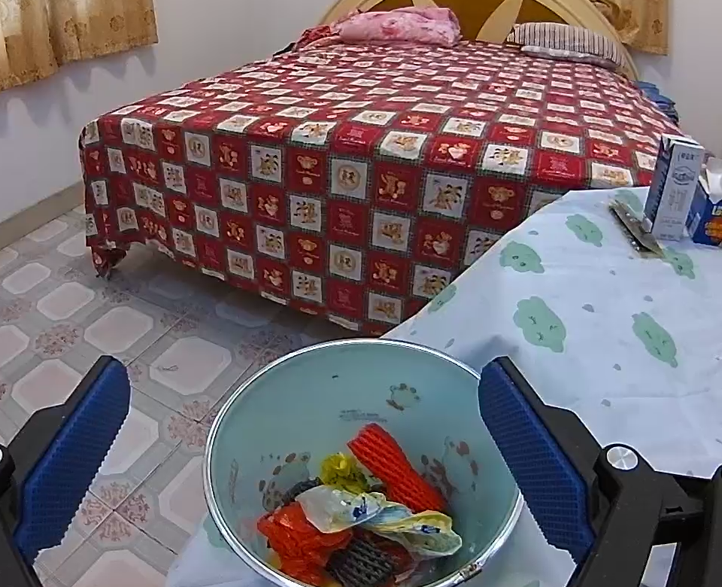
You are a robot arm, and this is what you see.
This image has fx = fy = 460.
camera to the worktop at (641, 344) distance pls
(in cm)
=> 36.5
Determine whether pixel (544, 152) is positioned at a distance of less than 120 centimetres from the camera.
=> yes
Please determine how far apart the worktop at (641, 344) and the trash at (356, 516) are. (in cm)
=> 28.4
Looking at this photo, what's the depth of pixel (298, 17), in cm?
=> 264.9
